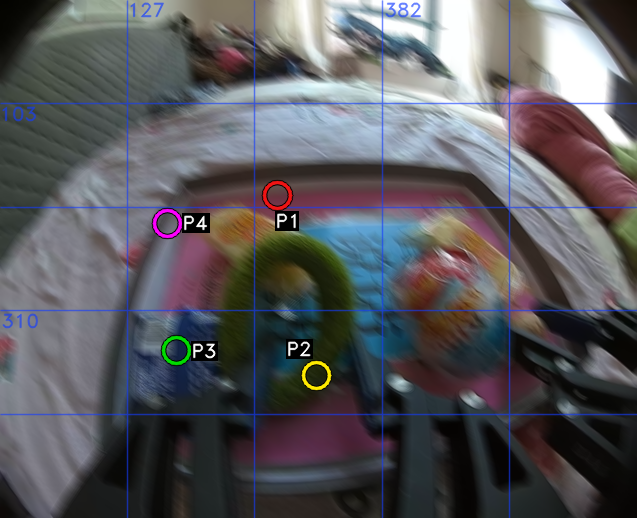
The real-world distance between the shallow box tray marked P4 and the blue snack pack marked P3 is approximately five inches.
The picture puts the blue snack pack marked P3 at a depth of four inches.
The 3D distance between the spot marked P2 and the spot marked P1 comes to seven inches.
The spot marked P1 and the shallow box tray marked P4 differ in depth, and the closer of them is the shallow box tray marked P4.
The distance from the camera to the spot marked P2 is four inches.
